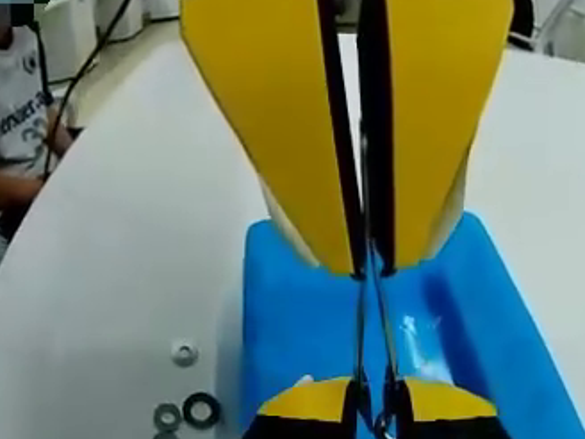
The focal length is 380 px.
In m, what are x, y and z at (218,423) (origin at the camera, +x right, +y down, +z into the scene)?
(-0.040, 0.096, 0.161)

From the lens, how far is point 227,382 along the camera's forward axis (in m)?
0.178

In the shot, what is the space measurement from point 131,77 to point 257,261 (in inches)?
18.48

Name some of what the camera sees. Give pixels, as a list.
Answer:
- tweezers (370, 318)

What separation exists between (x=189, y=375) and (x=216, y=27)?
0.576 feet

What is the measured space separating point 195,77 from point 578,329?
514 mm

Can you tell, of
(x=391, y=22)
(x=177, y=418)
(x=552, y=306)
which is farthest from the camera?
(x=552, y=306)

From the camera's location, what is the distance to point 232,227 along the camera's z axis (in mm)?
263

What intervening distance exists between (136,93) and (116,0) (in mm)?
3824

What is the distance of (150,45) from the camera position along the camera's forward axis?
326.8cm

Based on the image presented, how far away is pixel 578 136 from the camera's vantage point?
0.361 meters

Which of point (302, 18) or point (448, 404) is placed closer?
point (302, 18)

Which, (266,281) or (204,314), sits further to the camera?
(204,314)

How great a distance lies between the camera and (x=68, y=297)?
21.8 cm

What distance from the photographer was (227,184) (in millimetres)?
300

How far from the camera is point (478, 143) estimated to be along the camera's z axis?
341mm

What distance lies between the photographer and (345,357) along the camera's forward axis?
183 mm

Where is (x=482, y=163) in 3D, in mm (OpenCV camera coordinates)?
(173, -52, 314)
